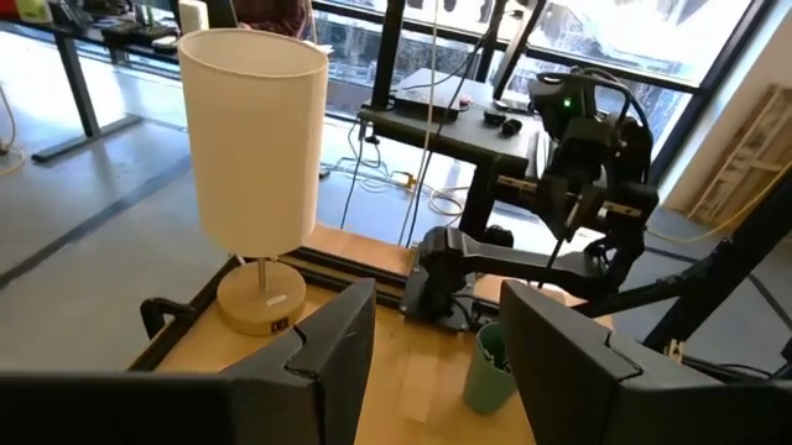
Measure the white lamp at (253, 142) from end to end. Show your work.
Physical span ~ 42.5 cm
Edge pixels: (253, 31), (253, 334)
Apparent span = 334 - 31 = 303 px
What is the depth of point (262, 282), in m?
0.64
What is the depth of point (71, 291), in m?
1.61
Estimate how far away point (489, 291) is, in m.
0.80
